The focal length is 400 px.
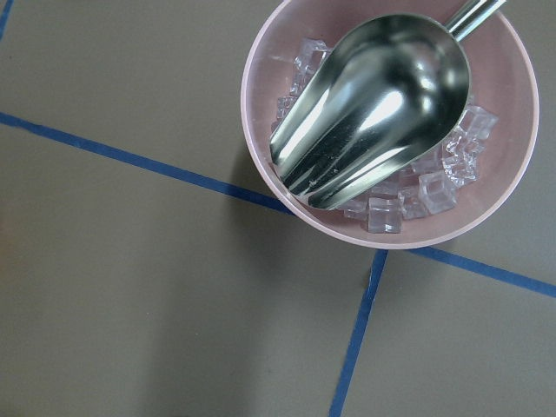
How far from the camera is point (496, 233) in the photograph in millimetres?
355

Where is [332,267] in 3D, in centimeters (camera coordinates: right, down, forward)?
(4.7, 5.3, 35.2)

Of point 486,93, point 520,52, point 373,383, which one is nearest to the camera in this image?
point 520,52

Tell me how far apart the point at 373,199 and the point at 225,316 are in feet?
0.530

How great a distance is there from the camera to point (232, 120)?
0.366 meters

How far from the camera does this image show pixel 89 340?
1.140 feet

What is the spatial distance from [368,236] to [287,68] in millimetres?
151

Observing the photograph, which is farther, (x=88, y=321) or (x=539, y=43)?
(x=539, y=43)

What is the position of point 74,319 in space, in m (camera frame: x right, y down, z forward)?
(-0.178, 0.098, 0.349)

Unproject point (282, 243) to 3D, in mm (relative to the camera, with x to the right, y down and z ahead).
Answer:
(3, 32, 355)

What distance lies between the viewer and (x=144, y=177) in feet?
1.187

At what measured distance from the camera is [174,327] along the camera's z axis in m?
0.348

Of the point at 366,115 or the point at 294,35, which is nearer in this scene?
the point at 366,115

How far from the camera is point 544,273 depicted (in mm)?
351

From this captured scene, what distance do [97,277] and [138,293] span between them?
1.53 inches

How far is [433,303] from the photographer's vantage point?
349 millimetres

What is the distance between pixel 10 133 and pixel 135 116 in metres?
0.116

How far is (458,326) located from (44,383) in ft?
1.179

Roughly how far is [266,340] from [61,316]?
0.590ft

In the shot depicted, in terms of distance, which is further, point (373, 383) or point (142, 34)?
point (142, 34)

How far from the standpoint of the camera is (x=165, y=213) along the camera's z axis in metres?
0.358

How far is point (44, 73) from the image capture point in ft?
1.220

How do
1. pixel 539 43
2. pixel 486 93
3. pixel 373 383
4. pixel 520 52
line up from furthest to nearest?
pixel 539 43
pixel 373 383
pixel 486 93
pixel 520 52
